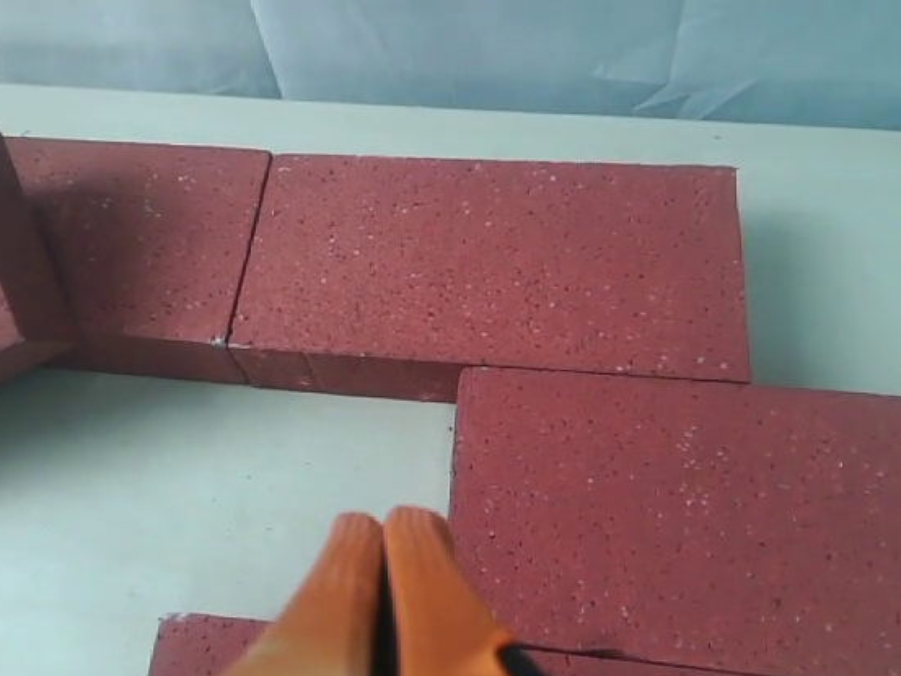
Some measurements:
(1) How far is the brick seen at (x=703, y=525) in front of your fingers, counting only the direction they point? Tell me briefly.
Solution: Approximately 6.9 inches.
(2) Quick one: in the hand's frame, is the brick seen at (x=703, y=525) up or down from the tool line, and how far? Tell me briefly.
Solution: The gripper should go 4.1 inches down.
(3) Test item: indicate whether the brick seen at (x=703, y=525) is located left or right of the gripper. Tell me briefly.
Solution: Right.
